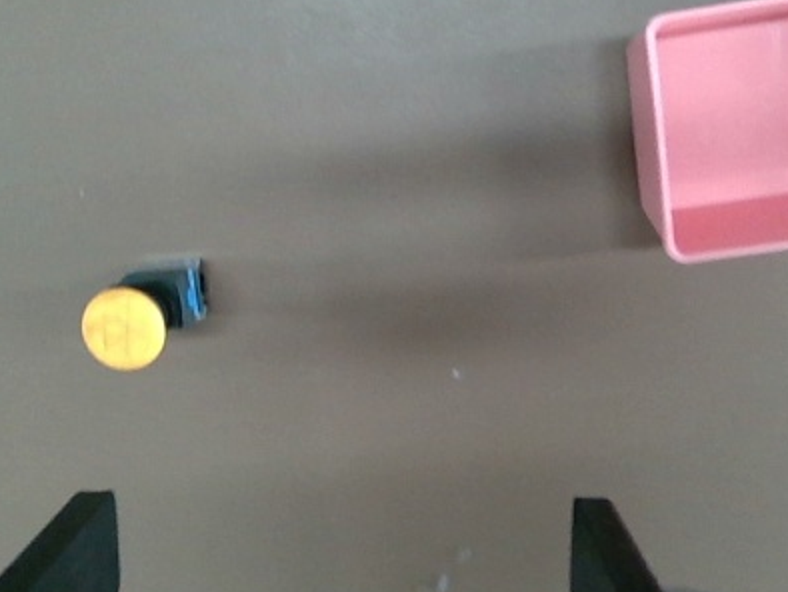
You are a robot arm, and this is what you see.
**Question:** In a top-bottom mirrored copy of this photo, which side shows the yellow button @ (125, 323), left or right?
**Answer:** left

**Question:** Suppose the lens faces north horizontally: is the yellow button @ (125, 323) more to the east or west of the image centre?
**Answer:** west

